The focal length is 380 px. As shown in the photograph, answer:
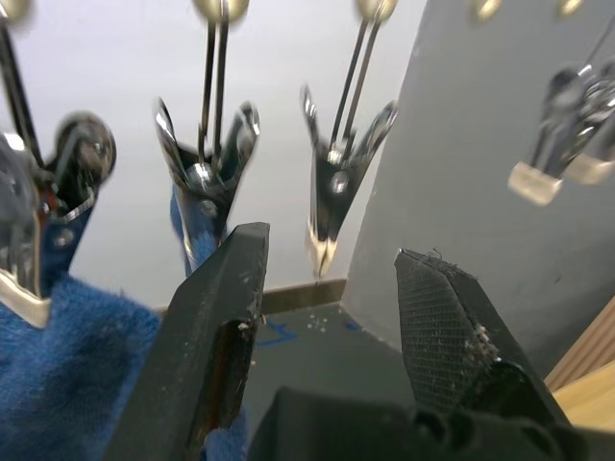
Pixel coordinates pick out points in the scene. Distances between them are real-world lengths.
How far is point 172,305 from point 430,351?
0.053 meters

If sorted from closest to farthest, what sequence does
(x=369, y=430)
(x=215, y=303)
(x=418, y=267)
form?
(x=369, y=430)
(x=215, y=303)
(x=418, y=267)

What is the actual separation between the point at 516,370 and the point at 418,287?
0.031 meters

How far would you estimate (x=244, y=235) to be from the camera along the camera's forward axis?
0.088 meters

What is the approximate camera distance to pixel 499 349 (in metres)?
0.065

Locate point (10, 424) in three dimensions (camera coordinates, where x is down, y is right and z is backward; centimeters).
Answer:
(6.5, -10.0, -12.5)

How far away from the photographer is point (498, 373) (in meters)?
0.064

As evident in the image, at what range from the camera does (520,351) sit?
6.6 centimetres

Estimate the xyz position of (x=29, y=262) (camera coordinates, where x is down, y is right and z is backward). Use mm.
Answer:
(11, -91, -121)

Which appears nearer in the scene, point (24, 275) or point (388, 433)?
point (388, 433)

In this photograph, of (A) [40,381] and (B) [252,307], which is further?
(A) [40,381]

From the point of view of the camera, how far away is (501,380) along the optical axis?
0.209ft

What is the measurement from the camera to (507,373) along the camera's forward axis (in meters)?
0.063

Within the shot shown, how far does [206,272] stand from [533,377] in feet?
0.205

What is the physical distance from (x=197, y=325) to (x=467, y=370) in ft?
0.158

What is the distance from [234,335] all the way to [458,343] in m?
0.041

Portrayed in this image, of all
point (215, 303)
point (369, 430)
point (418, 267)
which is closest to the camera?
point (369, 430)

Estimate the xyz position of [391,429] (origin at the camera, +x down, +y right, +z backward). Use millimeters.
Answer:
(25, 10, -47)

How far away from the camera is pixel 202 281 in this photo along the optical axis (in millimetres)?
74

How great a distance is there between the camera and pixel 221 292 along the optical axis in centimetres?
7.0

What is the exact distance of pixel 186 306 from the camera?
0.068m

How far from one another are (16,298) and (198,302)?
0.315 feet

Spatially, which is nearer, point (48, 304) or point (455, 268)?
point (455, 268)
